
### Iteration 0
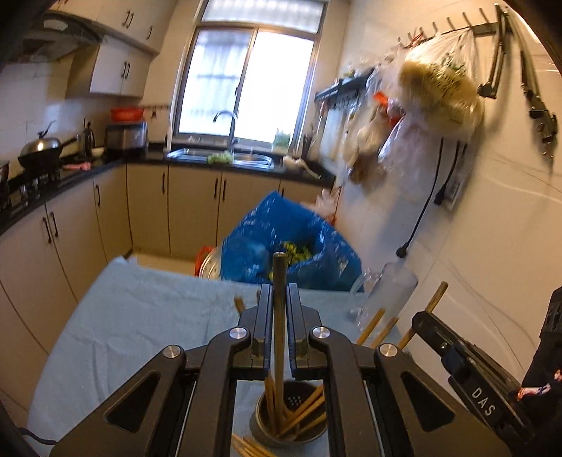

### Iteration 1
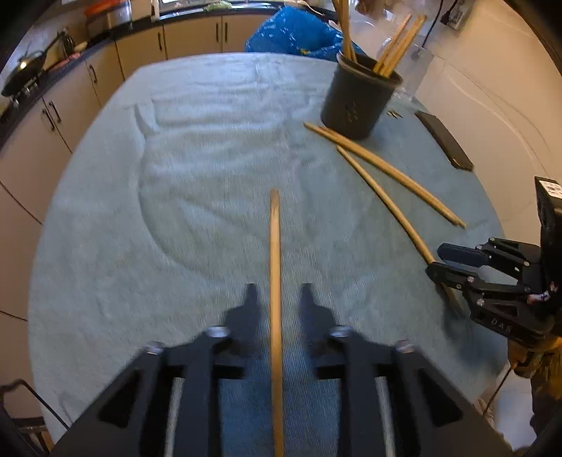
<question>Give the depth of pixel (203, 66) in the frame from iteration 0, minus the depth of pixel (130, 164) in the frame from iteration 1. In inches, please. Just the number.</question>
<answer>50.2</answer>
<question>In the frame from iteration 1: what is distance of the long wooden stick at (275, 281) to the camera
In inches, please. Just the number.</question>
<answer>6.1</answer>
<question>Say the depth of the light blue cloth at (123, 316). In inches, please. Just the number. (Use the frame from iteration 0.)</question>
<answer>12.1</answer>
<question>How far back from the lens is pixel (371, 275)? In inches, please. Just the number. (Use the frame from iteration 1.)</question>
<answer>6.6</answer>
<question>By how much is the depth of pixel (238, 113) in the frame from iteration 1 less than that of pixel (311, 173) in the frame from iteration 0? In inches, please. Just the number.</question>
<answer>45.5</answer>
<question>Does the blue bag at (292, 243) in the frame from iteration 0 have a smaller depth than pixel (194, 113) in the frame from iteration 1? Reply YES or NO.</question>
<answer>NO</answer>
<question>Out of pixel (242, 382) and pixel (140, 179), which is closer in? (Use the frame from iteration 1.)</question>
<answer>pixel (242, 382)</answer>
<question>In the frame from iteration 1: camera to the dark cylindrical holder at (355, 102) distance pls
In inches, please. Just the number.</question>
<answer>7.8</answer>
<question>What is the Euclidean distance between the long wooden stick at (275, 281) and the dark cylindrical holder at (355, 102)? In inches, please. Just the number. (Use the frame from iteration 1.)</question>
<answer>8.1</answer>
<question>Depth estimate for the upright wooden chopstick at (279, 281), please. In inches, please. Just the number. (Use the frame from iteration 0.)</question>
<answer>4.4</answer>
